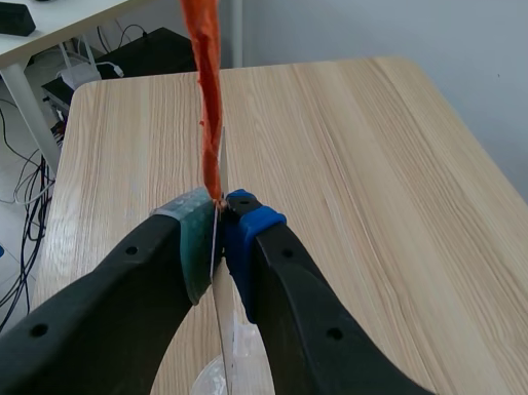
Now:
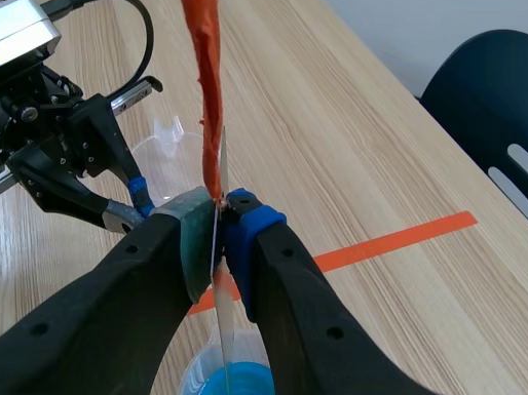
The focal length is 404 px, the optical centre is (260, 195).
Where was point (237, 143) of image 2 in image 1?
hidden
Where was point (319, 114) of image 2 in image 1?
[439, 276]
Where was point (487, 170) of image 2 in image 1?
out of view
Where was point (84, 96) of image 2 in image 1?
hidden
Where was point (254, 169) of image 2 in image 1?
hidden
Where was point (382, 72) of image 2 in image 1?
[522, 212]
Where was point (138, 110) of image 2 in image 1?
hidden
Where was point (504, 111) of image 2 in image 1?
out of view
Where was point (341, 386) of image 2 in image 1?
on the gripper
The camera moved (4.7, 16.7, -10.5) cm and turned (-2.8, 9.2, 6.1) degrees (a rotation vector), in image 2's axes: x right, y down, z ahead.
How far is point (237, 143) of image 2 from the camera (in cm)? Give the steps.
Same point in image 1: hidden, so can't triangulate
Depth ≈ 53.3 cm
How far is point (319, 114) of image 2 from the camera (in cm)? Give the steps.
Same point in image 1: (439, 276)
Lens distortion: small
Without the rotation = (439, 276) rotated by (2.8, -9.2, -6.1) degrees = (371, 237)
Parallax in y = 237 − 114 = 123 px
Pixels from centre = 237 − 195 = 42 px
Depth = (focal length × move down − pixels from centre × move ahead) / parallax = (404 × 16.7 − 42 × (-10.5)) / 123 = (6746.8 − (-441)) / 123 = 7187.8 / 123 = 58.4 cm
